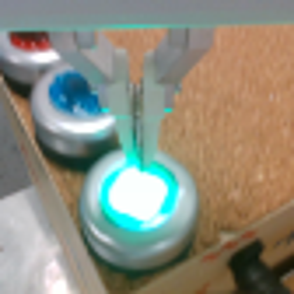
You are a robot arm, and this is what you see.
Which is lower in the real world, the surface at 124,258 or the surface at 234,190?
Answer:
surface at 234,190
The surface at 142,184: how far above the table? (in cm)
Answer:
3.9
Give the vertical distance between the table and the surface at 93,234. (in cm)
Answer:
3.1
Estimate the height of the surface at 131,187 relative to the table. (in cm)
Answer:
3.9
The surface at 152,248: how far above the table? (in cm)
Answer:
3.0
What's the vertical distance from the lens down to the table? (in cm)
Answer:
21.5
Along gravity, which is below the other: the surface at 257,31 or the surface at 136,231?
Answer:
surface at 257,31
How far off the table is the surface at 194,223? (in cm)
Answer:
2.6
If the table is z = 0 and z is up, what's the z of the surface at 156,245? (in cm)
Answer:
3.1
